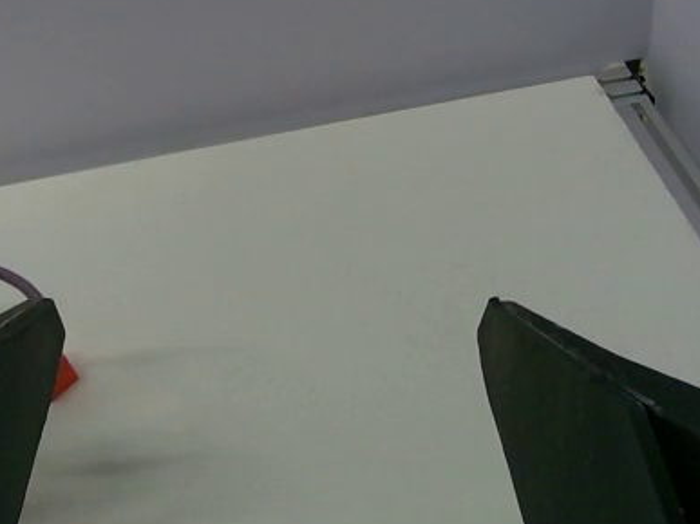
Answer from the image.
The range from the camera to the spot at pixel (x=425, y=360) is 51.4 cm.
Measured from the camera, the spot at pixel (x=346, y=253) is 60.3 cm away.
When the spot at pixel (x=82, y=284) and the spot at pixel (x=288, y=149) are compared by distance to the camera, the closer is the spot at pixel (x=82, y=284).
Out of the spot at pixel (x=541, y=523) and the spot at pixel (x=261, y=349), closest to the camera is the spot at pixel (x=541, y=523).
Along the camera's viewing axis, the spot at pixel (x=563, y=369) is 10.9 cm out.
